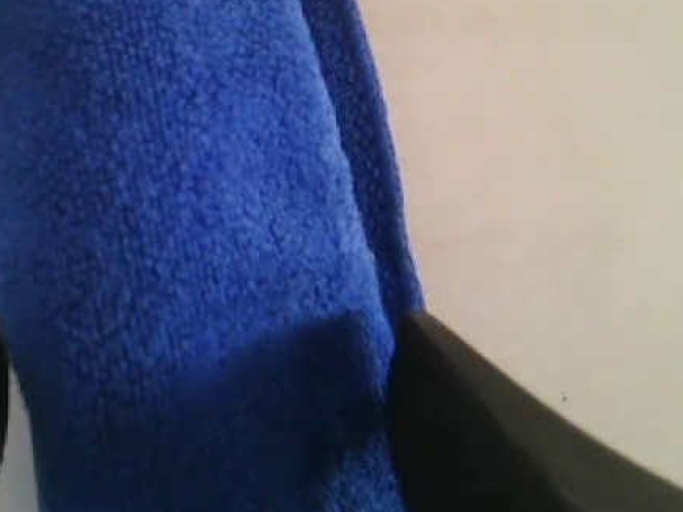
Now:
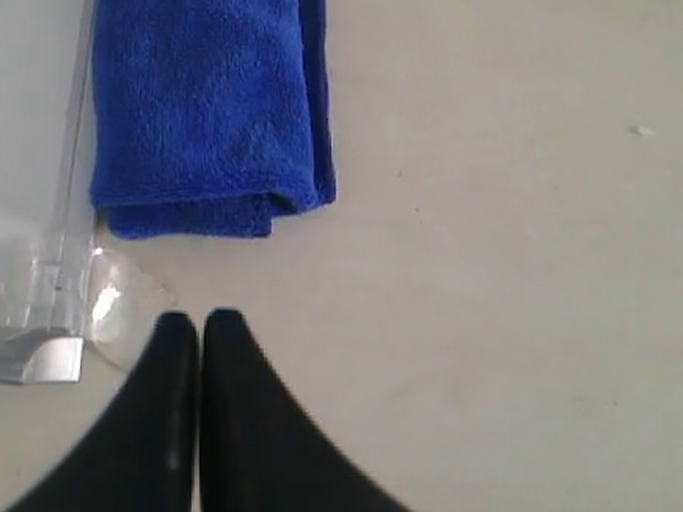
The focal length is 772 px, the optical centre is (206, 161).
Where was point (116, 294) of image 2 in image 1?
out of view
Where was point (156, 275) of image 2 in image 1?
out of view
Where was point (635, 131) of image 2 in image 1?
out of view
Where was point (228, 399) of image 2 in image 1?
on the gripper
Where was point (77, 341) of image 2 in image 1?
out of view
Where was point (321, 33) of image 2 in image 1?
[393, 195]
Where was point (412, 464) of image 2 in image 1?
out of view
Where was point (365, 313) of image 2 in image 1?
out of view
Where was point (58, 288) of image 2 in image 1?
out of view
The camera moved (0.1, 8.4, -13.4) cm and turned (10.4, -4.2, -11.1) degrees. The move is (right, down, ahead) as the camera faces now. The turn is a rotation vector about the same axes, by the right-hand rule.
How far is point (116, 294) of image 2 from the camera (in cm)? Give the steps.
In image 1: out of view, so can't triangulate
Depth ≈ 26.1 cm
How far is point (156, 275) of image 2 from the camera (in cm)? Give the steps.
In image 1: out of view, so can't triangulate
Depth ≈ 26.3 cm
